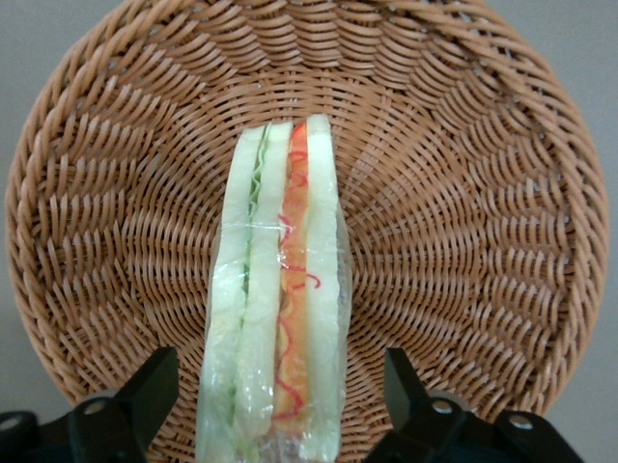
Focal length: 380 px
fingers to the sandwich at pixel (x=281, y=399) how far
0.039 m

